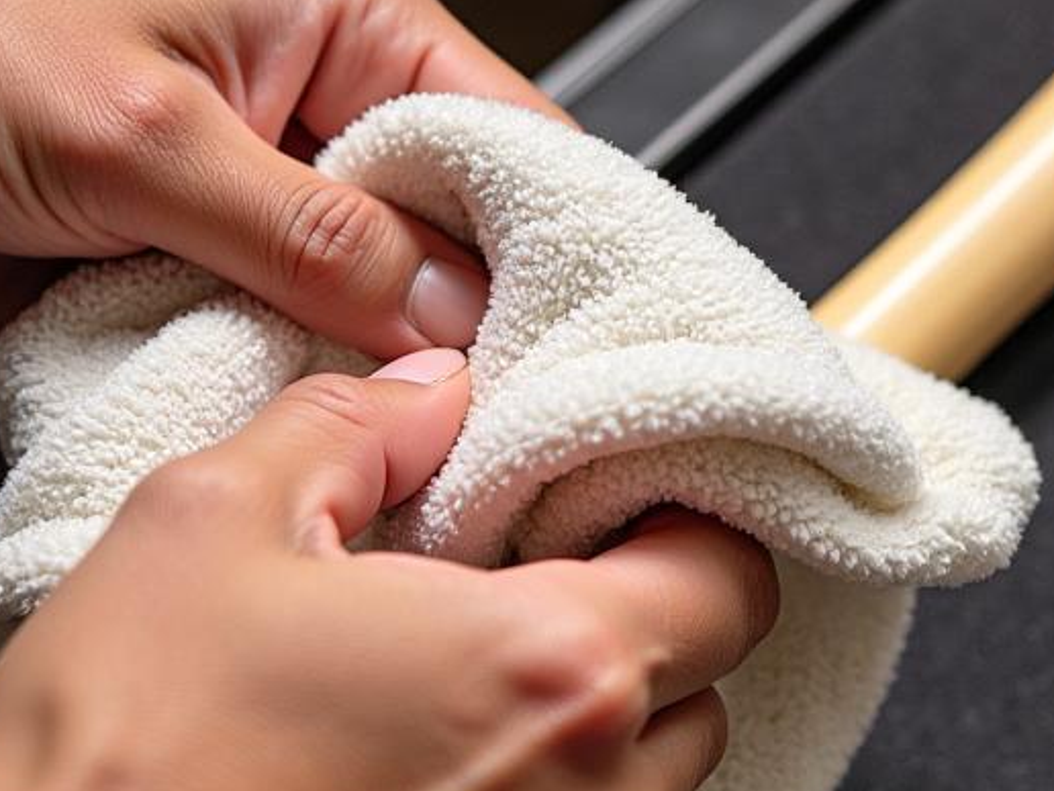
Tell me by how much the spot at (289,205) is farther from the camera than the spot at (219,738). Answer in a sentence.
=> Measured from the camera, the spot at (289,205) sits behind the spot at (219,738) by 7.1 cm.
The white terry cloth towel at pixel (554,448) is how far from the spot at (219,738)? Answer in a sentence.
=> The 3D distance between the spot at (219,738) and the white terry cloth towel at pixel (554,448) comes to 6.5 cm.
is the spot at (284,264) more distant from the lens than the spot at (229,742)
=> yep
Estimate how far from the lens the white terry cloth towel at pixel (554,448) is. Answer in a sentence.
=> From where the picture was taken, the white terry cloth towel at pixel (554,448) is about 48.8 cm away.
